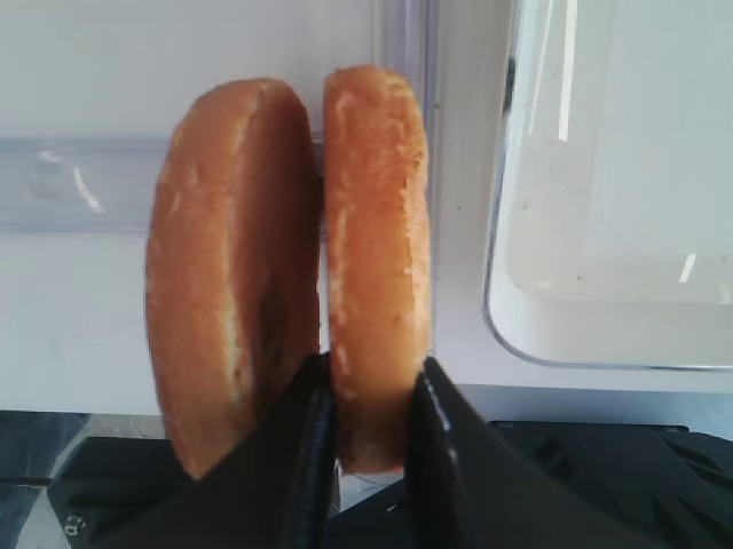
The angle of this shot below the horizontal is 55 degrees.
